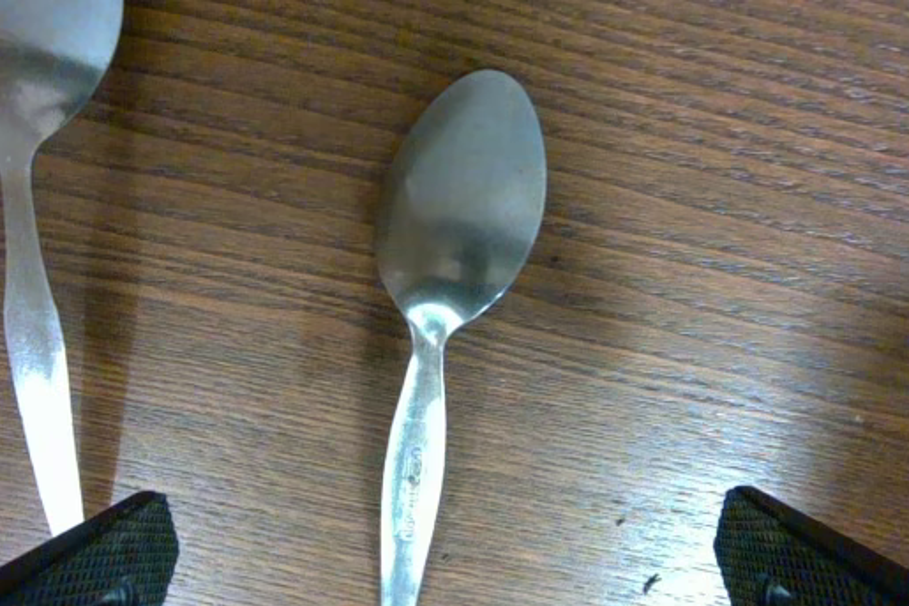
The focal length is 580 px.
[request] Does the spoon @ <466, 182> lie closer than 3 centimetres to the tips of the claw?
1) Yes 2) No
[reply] 2) No
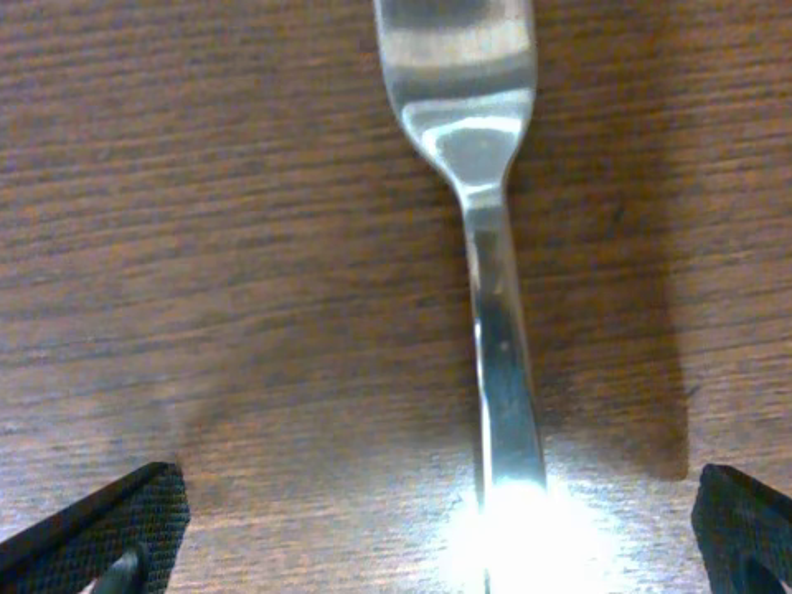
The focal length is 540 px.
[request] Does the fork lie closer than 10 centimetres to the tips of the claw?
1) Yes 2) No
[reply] 1) Yes
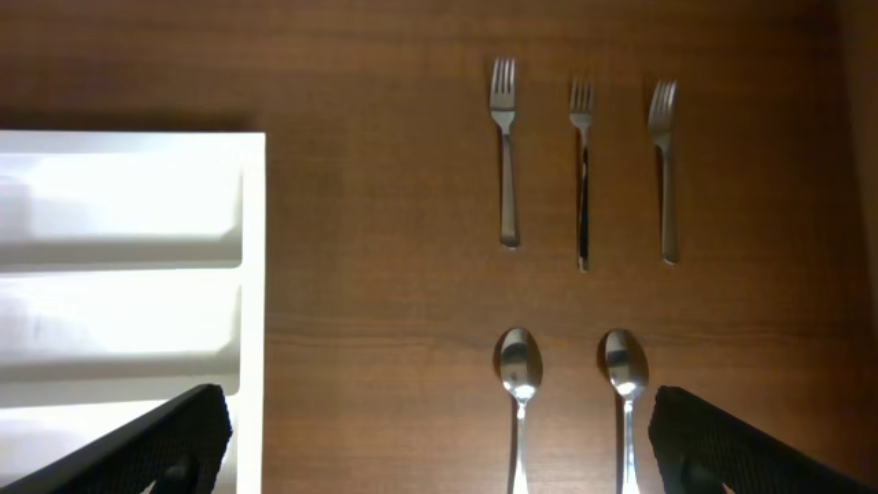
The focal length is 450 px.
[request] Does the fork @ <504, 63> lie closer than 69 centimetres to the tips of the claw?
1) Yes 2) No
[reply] 1) Yes
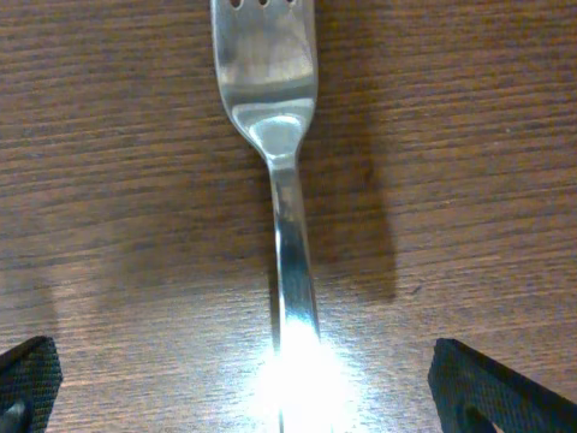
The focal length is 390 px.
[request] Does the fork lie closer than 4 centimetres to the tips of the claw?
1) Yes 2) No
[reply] 2) No
